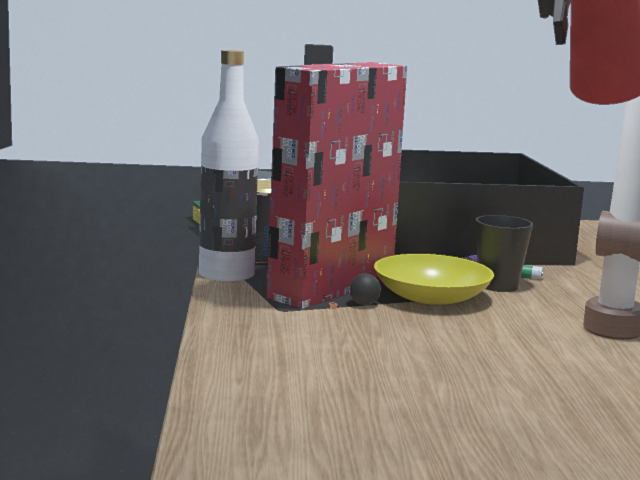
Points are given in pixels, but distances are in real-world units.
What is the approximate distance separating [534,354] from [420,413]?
0.228 m

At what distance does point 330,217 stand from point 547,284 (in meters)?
0.352

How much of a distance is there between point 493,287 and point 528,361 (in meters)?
0.261

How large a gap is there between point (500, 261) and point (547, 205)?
0.605ft

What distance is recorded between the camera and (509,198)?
1.469m

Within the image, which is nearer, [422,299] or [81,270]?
[422,299]

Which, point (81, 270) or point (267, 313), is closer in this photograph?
point (267, 313)

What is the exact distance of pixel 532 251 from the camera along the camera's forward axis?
58.81 inches

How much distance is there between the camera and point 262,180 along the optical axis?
1.460 m

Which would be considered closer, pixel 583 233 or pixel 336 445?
pixel 336 445

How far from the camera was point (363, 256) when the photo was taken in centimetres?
132.3

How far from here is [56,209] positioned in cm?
477.3

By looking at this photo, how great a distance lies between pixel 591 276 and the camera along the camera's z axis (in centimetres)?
145.5

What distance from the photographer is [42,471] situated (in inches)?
89.47

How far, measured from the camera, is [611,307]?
1.196m

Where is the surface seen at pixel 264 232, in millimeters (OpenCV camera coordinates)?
(-78, -11, 1411)

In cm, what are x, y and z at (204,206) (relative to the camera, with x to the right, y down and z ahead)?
(-15.3, -4.4, 133.3)
